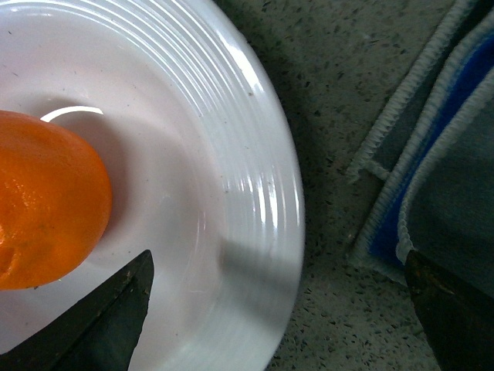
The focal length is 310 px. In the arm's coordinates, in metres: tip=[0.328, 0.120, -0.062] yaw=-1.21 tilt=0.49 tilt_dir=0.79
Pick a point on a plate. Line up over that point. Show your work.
Plate: at (191, 138)
Where the gripper would land: (273, 253)
Offset right in the image ≈ -0.037 m
Offset up in the image ≈ 0.041 m
Image right, in the arm's axes = (cos(yaw), sin(yaw)) = (cos(-1.21), sin(-1.21)) = (0.353, -0.936)
Image up, in the arm's axes = (-sin(yaw), cos(yaw)) = (0.936, 0.353)
Move = offset right * image right + offset up * image up = -0.037 * (0.353, -0.936) + 0.041 * (0.936, 0.353) = (0.025, 0.049) m
Goal = tip + move = (0.328, 0.120) + (0.025, 0.049) = (0.353, 0.169) m
Length of the move = sqrt(0.025^2 + 0.049^2) = 0.055 m
Lined up before moving (within 0.02 m)? 0.055 >= 0.02, so no
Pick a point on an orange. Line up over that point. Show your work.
Orange: at (55, 191)
Where the gripper would land: (273, 253)
Offset right in the image ≈ -0.077 m
Offset up in the image ≈ 0.020 m
Image right, in the arm's axes = (cos(yaw), sin(yaw)) = (cos(-1.21), sin(-1.21)) = (0.353, -0.936)
Image up, in the arm's axes = (-sin(yaw), cos(yaw)) = (0.936, 0.353)
Move = offset right * image right + offset up * image up = -0.077 * (0.353, -0.936) + 0.020 * (0.936, 0.353) = (-0.008, 0.079) m
Goal = tip + move = (0.328, 0.120) + (-0.008, 0.079) = (0.320, 0.199) m
Length of the move = sqrt((-0.008)^2 + 0.079^2) = 0.079 m
Lined up before moving (within 0.02 m)? 0.079 >= 0.02, so no
